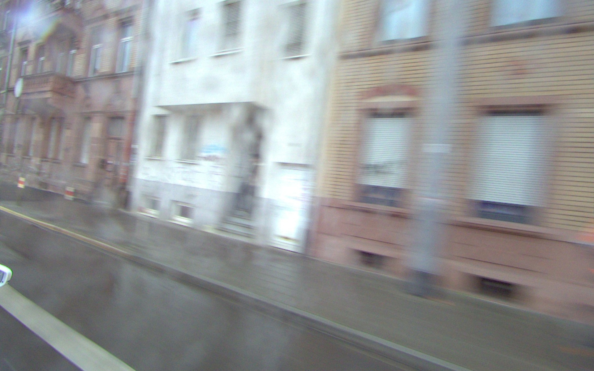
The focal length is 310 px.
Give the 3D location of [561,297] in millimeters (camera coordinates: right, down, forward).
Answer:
(4139, 1571, 4793)

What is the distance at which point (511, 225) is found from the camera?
17.1 ft

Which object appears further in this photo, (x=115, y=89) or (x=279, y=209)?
(x=115, y=89)

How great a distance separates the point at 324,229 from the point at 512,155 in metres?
3.86

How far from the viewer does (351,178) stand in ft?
22.1

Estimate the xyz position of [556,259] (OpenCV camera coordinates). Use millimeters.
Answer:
(4161, 1013, 4917)

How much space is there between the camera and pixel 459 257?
560cm

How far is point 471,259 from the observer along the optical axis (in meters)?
5.52

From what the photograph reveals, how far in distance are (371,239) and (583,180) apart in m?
3.55

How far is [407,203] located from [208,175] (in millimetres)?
5621

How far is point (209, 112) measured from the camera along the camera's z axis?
29.7 feet

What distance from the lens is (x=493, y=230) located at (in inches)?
209

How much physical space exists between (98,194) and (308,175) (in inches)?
378

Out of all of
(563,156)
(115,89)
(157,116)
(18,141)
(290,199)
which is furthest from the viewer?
(18,141)

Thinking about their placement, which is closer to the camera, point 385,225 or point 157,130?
point 385,225

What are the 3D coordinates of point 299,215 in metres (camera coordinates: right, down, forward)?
(0.03, 0.52, 7.50)

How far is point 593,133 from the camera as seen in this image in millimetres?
4781

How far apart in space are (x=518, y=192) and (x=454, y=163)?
1142mm

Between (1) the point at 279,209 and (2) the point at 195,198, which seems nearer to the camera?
(1) the point at 279,209

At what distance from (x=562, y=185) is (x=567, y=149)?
57 centimetres

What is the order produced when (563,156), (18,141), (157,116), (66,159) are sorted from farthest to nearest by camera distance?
(18,141) → (66,159) → (157,116) → (563,156)

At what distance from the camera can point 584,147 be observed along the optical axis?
4.83 metres

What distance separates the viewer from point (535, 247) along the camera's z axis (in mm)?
5069
